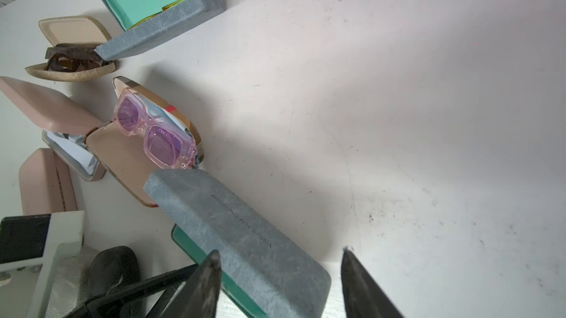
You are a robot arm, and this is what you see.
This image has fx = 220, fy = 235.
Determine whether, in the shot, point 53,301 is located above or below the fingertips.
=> below
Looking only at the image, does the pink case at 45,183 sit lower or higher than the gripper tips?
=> higher
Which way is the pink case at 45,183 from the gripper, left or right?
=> left
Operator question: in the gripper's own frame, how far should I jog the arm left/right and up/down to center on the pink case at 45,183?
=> left 13.3 inches, down 4.2 inches
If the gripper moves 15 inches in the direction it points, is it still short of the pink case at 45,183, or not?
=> nope
